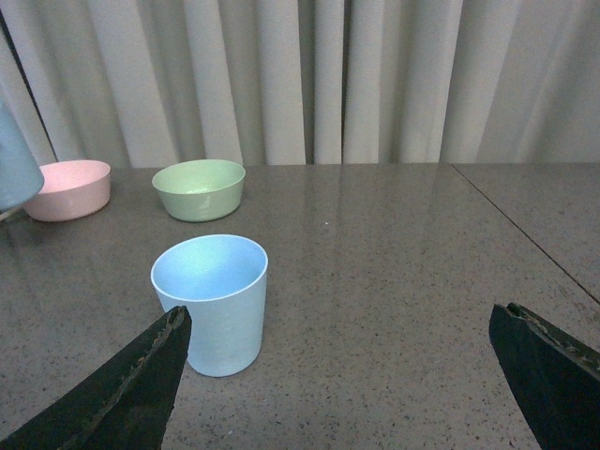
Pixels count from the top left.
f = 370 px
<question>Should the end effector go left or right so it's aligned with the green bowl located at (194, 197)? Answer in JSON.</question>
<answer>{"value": "left"}</answer>
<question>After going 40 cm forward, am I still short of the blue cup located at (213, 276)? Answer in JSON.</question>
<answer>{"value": false}</answer>
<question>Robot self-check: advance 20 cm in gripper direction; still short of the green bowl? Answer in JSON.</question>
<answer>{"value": true}</answer>
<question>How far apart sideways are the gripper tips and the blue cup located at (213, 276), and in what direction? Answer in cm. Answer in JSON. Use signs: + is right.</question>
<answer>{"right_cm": -7.6}</answer>
